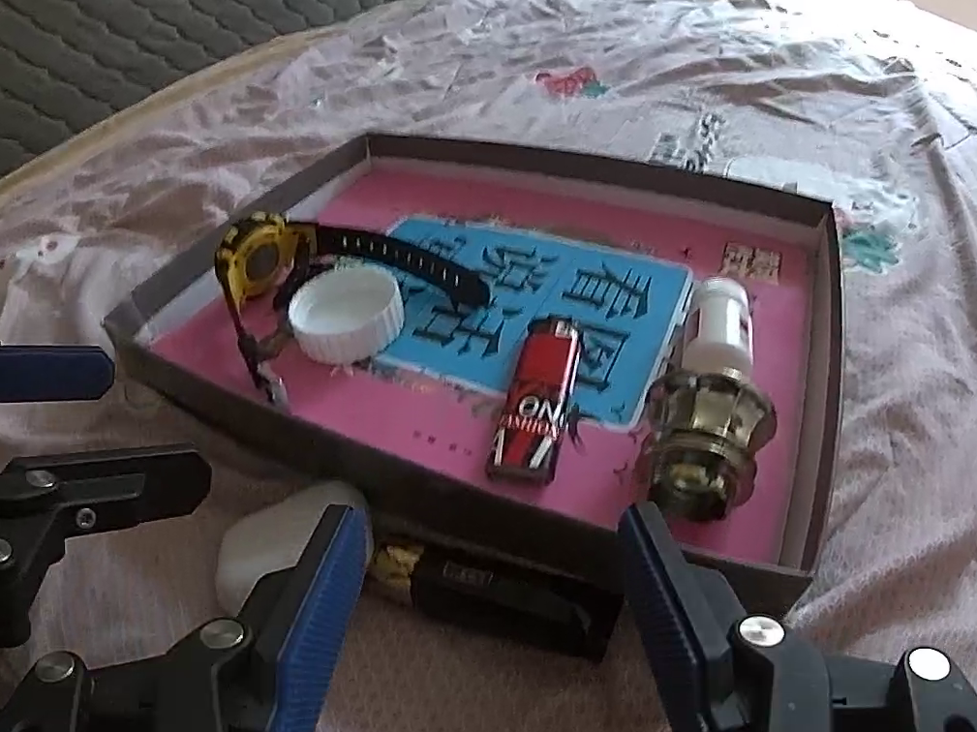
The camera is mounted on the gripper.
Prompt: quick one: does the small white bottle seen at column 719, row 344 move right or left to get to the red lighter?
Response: left

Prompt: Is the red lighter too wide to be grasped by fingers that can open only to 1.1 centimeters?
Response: Yes.

